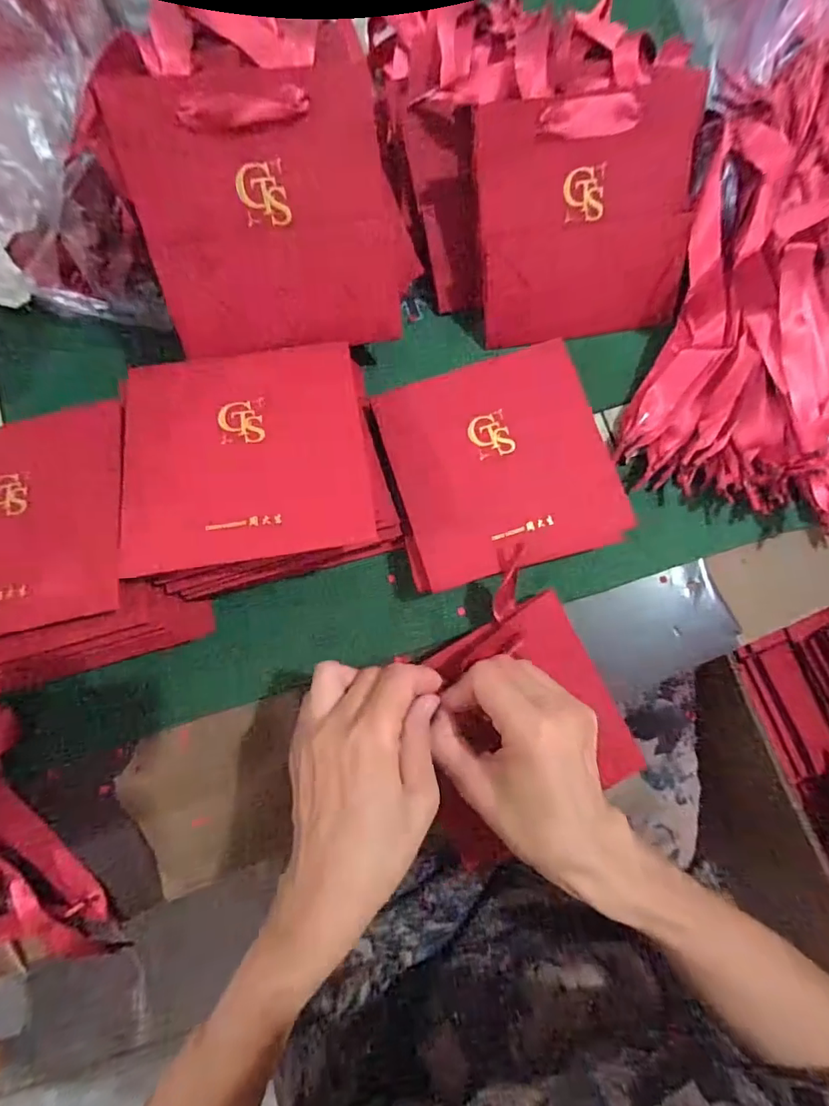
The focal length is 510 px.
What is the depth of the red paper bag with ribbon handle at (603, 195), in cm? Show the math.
Edge pixels: (658, 65), (656, 325)
Physical span ~ 17.7 cm
Span in pixels = sqrt((658 - 656)**2 + (325 - 65)**2) = 260 px
Distance from the camera = focal length * physical span / span in pixels = 510 * 17.7 / 260 = 34.7 cm
